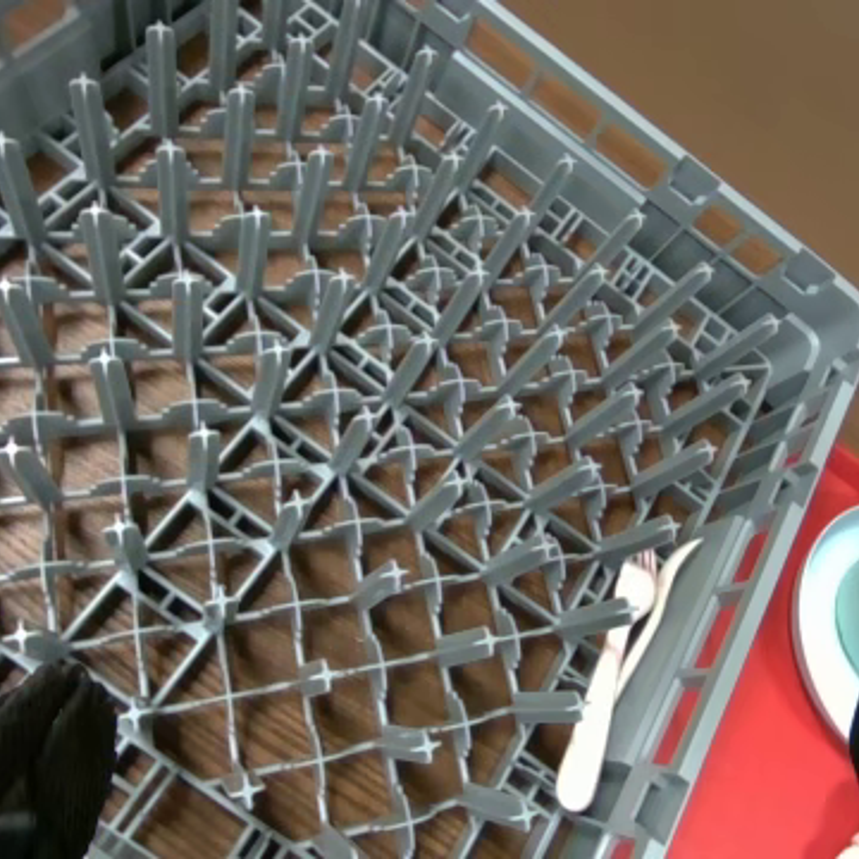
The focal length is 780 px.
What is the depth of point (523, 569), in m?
0.433
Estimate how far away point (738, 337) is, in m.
0.525
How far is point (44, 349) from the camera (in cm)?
39.8
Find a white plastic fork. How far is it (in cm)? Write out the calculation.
Pixel: (638, 571)
Edges: (569, 810), (647, 552)
Span in the image = √((647 − 569)² + (810 − 552)²) = 270 px
True span ≈ 14.9 cm
Depth = focal length × true span / span in the image = 780 × 14.9 / 270 = 43.0 cm
